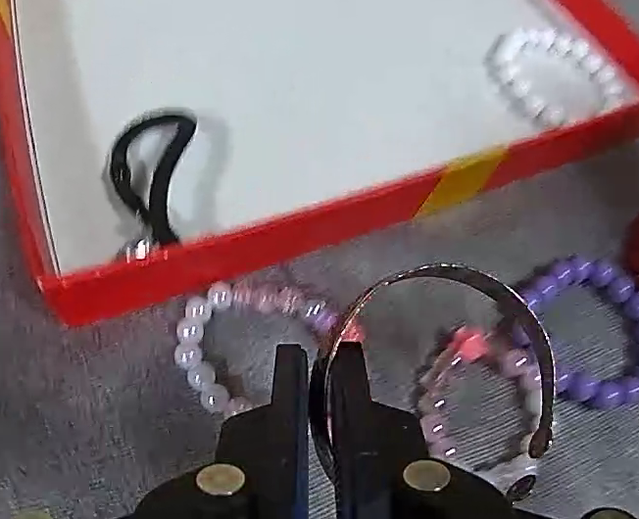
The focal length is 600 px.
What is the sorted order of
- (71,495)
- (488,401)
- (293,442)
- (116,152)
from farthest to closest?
1. (116,152)
2. (488,401)
3. (71,495)
4. (293,442)

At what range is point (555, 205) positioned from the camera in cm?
22.1

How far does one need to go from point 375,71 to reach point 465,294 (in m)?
0.103

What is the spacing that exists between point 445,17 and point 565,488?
21.3 cm

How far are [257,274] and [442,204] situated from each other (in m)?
0.069

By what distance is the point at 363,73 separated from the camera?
0.783ft

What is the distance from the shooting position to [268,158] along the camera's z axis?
21.2 centimetres

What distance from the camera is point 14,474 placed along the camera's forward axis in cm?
14.4

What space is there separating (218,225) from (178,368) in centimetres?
5.1

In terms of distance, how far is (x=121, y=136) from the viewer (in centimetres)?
20.4

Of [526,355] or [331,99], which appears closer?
[526,355]

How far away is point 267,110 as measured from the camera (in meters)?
0.222

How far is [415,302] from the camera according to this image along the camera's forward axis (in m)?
0.192

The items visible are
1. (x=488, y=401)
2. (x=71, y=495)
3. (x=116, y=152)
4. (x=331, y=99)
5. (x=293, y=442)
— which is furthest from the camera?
(x=331, y=99)

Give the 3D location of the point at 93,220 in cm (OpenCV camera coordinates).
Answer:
(-7.5, -1.2, 19.1)

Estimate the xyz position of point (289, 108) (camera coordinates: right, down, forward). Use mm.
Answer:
(-11, -58, 224)

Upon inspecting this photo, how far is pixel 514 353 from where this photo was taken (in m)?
0.183

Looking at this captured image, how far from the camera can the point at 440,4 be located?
10.74 inches

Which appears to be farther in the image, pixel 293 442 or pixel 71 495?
pixel 71 495

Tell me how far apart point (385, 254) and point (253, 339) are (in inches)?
2.09

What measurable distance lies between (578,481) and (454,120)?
144 mm

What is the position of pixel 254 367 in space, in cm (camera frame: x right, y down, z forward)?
(-1.9, 3.2, 17.4)

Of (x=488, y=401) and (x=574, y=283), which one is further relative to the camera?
(x=574, y=283)
